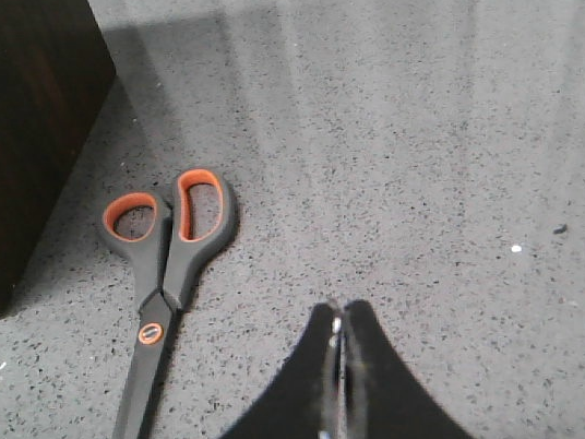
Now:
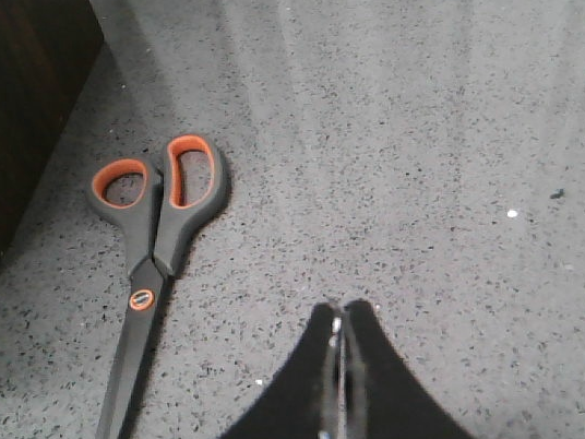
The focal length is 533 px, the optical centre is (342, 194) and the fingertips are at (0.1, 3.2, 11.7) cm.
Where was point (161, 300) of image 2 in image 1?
[170, 334]
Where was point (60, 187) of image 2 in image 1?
[71, 220]
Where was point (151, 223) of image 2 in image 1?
[160, 256]
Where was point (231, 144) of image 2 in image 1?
[240, 178]
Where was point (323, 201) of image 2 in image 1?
[330, 234]
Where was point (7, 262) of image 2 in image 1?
[18, 295]
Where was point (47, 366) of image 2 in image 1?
[56, 400]
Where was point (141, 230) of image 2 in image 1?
[150, 264]
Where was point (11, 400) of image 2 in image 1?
[20, 434]
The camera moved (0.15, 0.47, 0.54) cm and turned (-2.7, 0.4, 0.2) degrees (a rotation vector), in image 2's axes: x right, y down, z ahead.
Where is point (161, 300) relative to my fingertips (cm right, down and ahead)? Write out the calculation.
In image 1: (170, 334)
Lens distortion: small
Corrected for the turn = (170, 334) rotated by (2.7, -0.4, -0.2) degrees = (168, 308)
Disparity in y = 308 - 300 = 8 px, too small to triangulate
Estimated depth ~ 24.7 cm
Right of the camera = (x - centre x) * depth / focal length = (161 - 342) * 24.7 / 533 = -8.4 cm
Down from the camera = (y - centre y) * depth / focal length = (300 - 194) * 24.7 / 533 = 4.9 cm
Offset = (right, down, depth) - fingertips = (-8.4, 4.9, 24.7) - (0.1, 3.2, 11.7) = (-8.5, 1.7, 13.0) cm
Would the fingertips close on that exact spot? no
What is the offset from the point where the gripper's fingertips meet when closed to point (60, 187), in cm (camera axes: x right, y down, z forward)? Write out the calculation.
In image 1: (71, 220)
Lens distortion: small
Corrected for the turn = (71, 220) rotated by (2.7, -0.4, -0.2) degrees = (67, 196)
Disparity in y = 196 - 187 = 9 px, too small to triangulate
Estimated depth ~ 31.9 cm
Right of the camera ~ -16.7 cm
Down from the camera ~ -0.5 cm
Offset = (right, down, depth) - fingertips = (-16.7, -0.5, 31.9) - (0.1, 3.2, 11.7) = (-16.8, -3.7, 20.2) cm
Would the fingertips close on that exact spot? no
